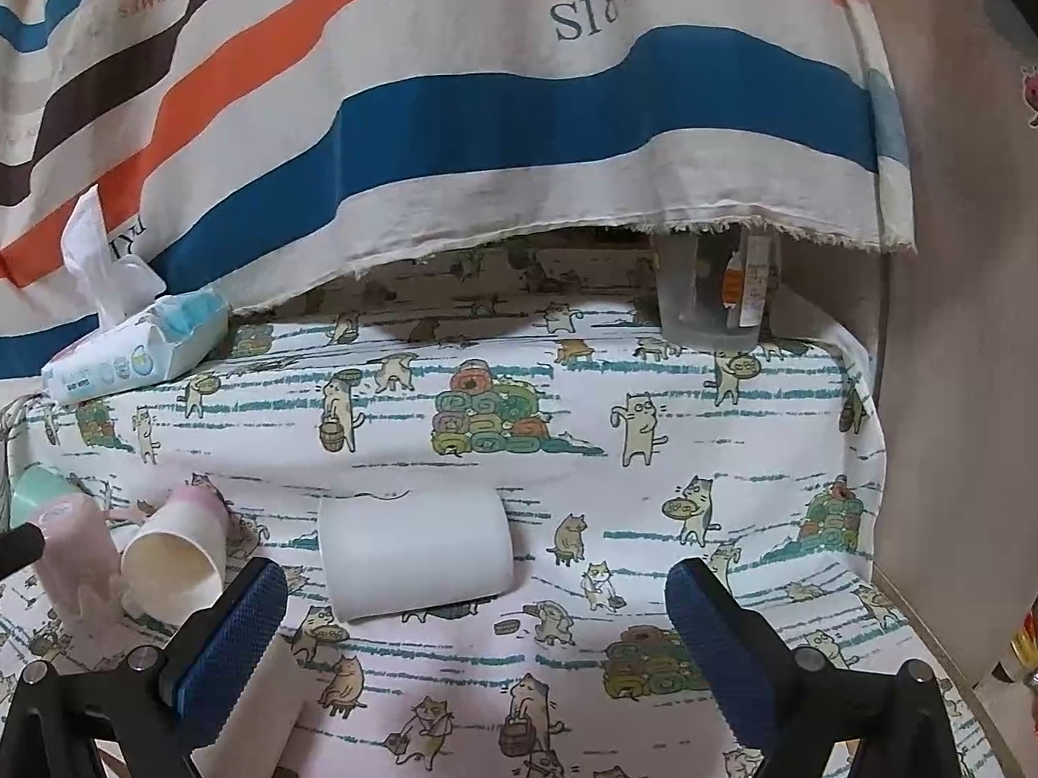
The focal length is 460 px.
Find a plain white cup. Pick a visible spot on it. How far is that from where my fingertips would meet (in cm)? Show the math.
Where the fingertips would meet: pixel (481, 554), depth ≈ 12.9 cm
Plain white cup: pixel (415, 552), depth ≈ 25.0 cm
Forward = object depth - fingertip depth = 25.0 - 12.9 = 12.1 cm
Right of the fingertips ≈ -3.6 cm
Down from the fingertips ≈ 3.3 cm
Straight-line distance = sqrt(forward^2 + right^2 + down^2) = sqrt(12.1^2 + (-3.6)^2 + 3.3^2) = 13.0 cm
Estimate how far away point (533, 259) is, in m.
0.410
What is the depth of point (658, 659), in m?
0.224
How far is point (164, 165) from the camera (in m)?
0.297
